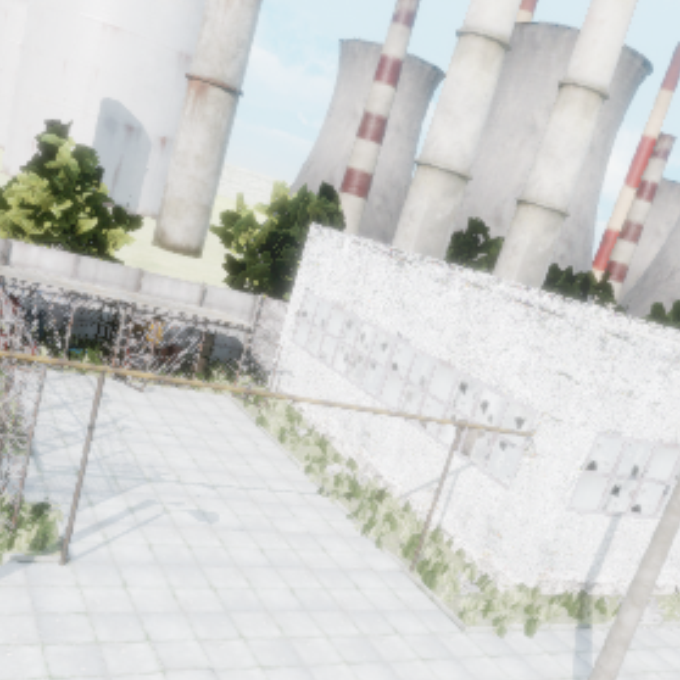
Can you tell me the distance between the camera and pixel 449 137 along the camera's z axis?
3915cm

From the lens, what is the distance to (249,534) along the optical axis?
20.7 metres

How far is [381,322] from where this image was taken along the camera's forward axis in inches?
1166

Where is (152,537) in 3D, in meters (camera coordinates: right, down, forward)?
(-4.64, 4.99, 18.98)

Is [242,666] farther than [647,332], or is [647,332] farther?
[647,332]

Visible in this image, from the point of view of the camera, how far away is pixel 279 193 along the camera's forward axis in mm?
42644

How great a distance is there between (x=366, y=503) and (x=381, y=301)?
28.0 ft

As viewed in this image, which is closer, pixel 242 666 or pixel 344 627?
pixel 242 666

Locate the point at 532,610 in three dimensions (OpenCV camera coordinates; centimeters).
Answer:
(532, 751, 2058)

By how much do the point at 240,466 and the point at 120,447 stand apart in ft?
12.8

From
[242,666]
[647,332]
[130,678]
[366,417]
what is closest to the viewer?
[130,678]

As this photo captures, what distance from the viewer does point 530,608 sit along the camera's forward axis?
20.6 metres

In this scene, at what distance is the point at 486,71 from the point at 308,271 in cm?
1315

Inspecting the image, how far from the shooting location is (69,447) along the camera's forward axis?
23.2m

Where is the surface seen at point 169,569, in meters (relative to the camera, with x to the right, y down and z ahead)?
(-3.95, 5.40, 17.65)

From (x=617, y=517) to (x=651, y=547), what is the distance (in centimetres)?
821

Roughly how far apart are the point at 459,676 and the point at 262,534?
685 cm

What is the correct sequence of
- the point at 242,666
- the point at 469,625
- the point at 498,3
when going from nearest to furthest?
the point at 242,666
the point at 469,625
the point at 498,3

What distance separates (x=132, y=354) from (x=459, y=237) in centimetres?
2443

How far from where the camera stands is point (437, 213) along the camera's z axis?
130ft

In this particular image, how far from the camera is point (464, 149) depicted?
39.3m

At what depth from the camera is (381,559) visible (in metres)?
21.4
